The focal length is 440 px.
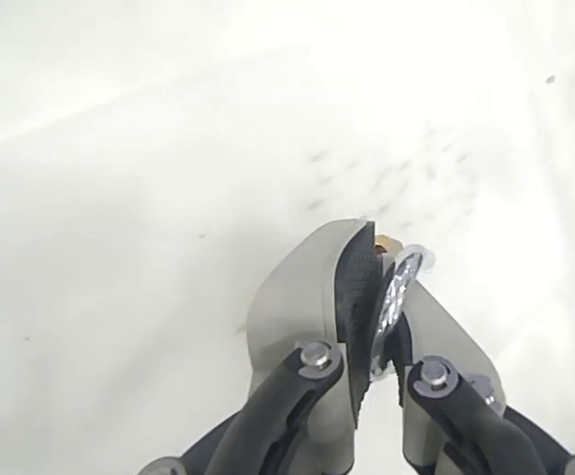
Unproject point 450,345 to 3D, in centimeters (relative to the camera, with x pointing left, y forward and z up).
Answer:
(-3.4, 8.7, -2.3)

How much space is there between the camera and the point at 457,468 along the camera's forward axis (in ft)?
0.231

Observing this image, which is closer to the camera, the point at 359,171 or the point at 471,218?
the point at 359,171

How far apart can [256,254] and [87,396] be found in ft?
0.235

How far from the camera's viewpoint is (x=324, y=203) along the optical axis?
0.187 metres

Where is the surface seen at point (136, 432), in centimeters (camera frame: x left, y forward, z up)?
(5.1, 15.8, -6.6)

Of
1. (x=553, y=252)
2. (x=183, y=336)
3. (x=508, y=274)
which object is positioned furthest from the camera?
(x=553, y=252)

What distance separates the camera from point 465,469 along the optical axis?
69mm

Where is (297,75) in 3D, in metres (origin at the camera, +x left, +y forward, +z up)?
(-0.004, 0.180, 0.064)

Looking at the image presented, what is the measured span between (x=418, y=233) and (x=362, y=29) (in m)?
0.096

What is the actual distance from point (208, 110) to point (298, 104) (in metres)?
0.036

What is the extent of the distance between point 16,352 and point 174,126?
0.084m

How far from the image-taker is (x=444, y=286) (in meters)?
0.222

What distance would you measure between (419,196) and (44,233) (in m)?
0.151

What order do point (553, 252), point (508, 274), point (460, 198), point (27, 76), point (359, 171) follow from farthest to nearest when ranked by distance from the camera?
point (553, 252) → point (508, 274) → point (460, 198) → point (359, 171) → point (27, 76)

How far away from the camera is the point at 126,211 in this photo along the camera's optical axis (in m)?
0.154

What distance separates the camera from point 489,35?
0.757 feet

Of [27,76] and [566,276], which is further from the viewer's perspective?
[566,276]

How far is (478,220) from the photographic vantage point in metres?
0.233

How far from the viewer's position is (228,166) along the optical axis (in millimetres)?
169

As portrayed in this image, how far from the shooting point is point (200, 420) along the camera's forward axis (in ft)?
0.548

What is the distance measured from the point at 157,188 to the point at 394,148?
0.105 meters

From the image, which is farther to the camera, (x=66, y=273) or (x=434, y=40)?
(x=434, y=40)
